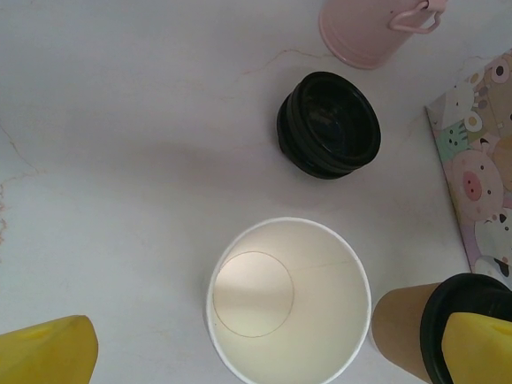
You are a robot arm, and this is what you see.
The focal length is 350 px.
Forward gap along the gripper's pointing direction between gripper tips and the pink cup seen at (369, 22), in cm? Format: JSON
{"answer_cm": 28.5}
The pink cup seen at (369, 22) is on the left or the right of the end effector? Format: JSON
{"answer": "right"}
